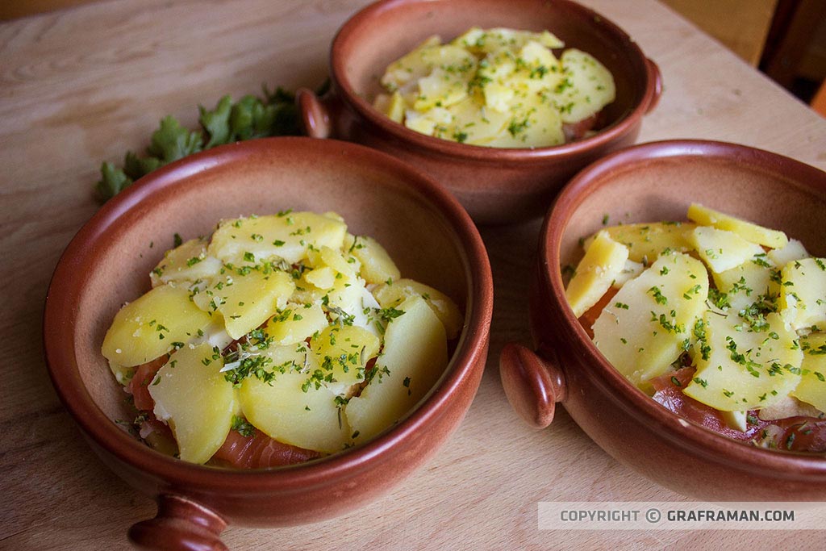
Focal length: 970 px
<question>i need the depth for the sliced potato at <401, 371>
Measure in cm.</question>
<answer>The sliced potato at <401, 371> sits about 33.3 centimetres away.</answer>
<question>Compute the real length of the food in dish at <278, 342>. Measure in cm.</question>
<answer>About 12.4 centimetres, I think.</answer>
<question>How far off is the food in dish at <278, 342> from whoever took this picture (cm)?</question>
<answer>It's 33.5 centimetres away.</answer>
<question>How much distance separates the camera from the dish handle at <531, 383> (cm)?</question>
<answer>It's about 31.9 centimetres away.</answer>
